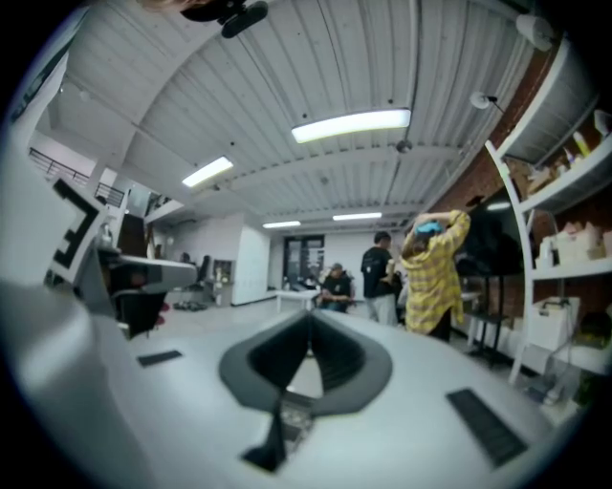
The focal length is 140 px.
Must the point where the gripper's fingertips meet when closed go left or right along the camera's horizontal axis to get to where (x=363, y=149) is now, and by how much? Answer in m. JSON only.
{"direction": "right", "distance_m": 0.789}

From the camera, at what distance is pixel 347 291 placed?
2.173 metres

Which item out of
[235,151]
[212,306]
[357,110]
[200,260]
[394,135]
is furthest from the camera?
[200,260]

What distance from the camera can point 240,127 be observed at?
1.477m

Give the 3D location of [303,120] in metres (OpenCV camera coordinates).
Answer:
(-0.075, -1.458, 1.439)

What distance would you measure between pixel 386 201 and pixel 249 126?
331.8cm

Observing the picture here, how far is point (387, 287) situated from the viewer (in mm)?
1470

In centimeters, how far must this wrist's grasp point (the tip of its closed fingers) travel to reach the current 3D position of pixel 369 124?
164.1

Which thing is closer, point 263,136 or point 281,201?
point 263,136

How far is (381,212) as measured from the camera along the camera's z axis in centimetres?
342.2

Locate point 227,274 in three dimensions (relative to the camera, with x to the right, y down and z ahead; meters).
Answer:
(-2.273, 0.927, 3.575)

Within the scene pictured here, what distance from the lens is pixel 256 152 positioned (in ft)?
6.372

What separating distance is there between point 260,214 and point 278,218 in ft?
1.924

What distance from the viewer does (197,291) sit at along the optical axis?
3.210 metres

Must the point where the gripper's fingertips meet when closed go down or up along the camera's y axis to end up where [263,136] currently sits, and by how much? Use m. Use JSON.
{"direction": "up", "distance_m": 1.492}

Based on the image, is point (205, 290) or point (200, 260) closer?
point (205, 290)

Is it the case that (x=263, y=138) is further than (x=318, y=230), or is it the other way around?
(x=318, y=230)

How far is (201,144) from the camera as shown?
5.368 ft

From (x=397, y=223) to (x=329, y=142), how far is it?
3858 millimetres

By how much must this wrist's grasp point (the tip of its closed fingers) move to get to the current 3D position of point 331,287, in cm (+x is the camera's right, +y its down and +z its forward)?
(34.9, 69.4, 209.1)

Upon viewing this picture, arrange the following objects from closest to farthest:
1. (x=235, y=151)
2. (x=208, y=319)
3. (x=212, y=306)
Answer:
1. (x=235, y=151)
2. (x=208, y=319)
3. (x=212, y=306)

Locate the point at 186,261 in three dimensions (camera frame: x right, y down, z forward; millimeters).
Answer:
(-4001, 662, 3818)

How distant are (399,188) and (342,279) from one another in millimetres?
2279

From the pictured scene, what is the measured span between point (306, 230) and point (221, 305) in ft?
11.763

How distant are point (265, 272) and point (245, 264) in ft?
3.558

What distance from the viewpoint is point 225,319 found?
2.412 m

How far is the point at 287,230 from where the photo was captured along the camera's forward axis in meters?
5.425
